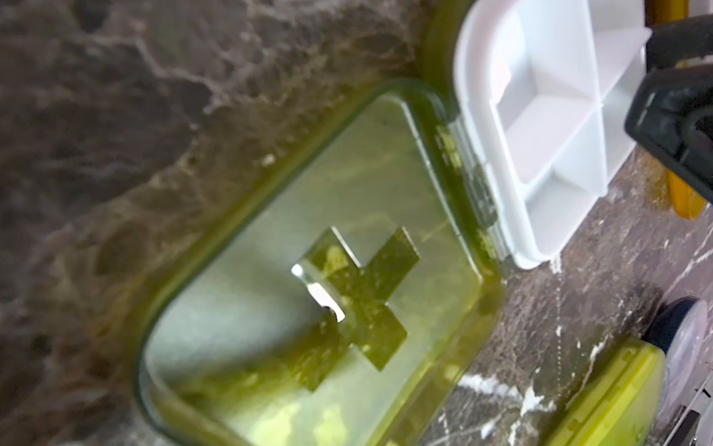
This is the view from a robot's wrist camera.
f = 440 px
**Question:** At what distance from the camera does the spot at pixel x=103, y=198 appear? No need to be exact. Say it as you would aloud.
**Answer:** seven centimetres

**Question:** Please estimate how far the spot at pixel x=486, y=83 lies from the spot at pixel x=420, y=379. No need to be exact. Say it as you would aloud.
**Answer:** seven centimetres

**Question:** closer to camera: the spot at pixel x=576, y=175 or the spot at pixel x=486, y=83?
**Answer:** the spot at pixel x=486, y=83

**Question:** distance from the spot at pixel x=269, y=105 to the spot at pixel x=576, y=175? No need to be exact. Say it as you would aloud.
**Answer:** eight centimetres

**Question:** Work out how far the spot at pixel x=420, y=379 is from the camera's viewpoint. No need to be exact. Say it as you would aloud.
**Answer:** twelve centimetres

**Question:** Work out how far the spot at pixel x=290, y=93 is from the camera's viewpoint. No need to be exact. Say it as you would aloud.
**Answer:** eight centimetres

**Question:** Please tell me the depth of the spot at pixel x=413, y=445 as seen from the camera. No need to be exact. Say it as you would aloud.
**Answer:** twelve centimetres

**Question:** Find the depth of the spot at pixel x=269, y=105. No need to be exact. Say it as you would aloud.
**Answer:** eight centimetres

